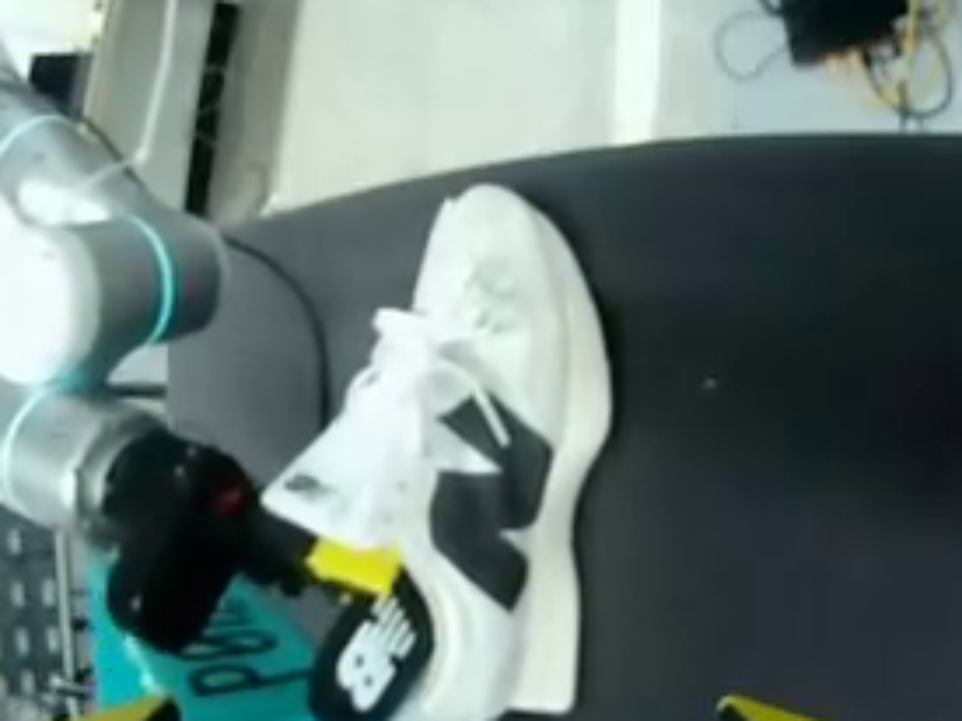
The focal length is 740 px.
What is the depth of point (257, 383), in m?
0.740
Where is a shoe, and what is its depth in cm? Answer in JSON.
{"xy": [467, 435], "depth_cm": 34.7}
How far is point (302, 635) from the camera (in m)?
0.663
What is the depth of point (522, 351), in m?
0.347
